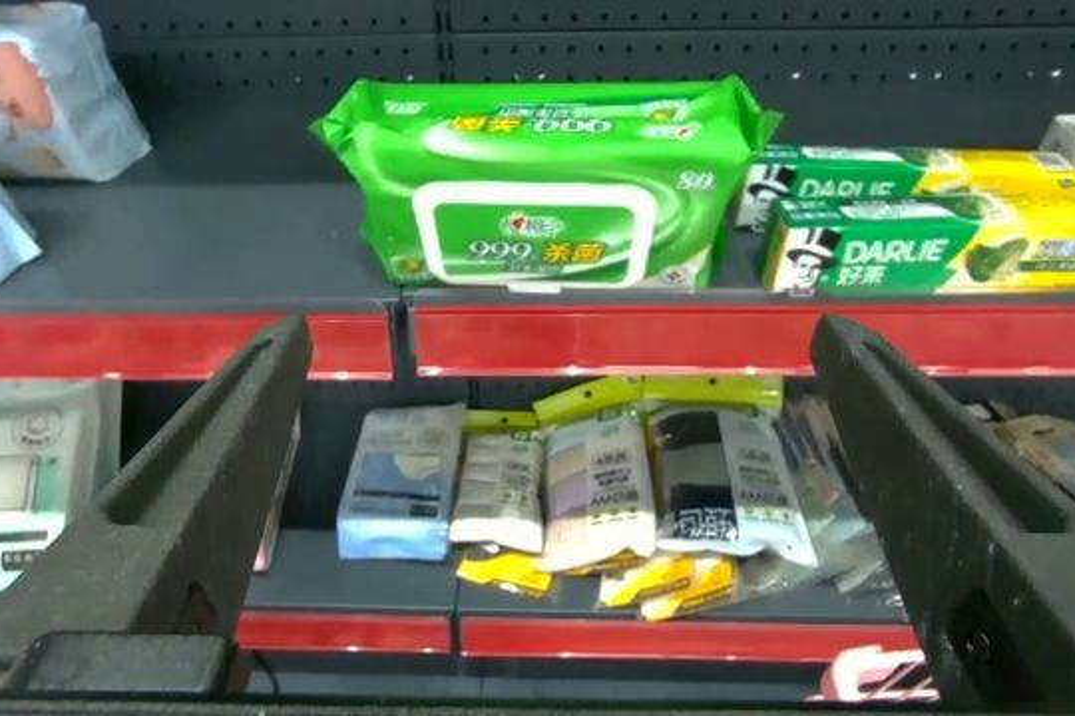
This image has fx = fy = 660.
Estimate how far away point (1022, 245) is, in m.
0.349
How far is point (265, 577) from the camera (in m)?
0.695
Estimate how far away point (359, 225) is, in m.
0.438
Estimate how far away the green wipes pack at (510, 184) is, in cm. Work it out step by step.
Physical size ≈ 17.4 cm
Opposite edges: (361, 185), (737, 183)
Apparent size = sqrt((737 - 361)^2 + (185 - 183)^2) = 376 px
Distance from the camera = focal length * physical size / apparent size = 660 * 17.4 / 376 = 30.5 cm
